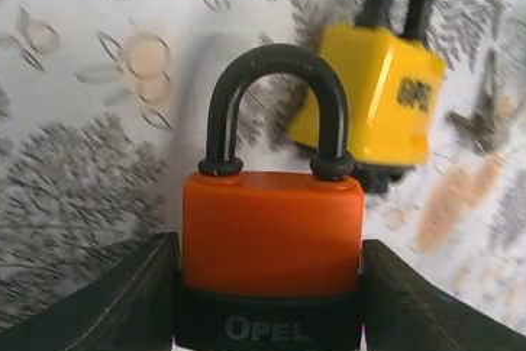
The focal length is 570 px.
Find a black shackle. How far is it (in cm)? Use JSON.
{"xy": [277, 58], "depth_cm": 12.5}
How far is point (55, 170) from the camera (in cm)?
12.0
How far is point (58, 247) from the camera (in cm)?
12.9
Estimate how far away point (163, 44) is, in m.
0.127
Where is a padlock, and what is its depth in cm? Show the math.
Position in the image: (271, 240)
Endpoints: (183, 201), (362, 204)
Size in the image = √((362 - 183)² + (204 - 201)²) = 179 px
Real size ≈ 4.0 cm
Distance = focal length × real size / size in the image = 570 × 4.0 / 179 = 12.7 cm
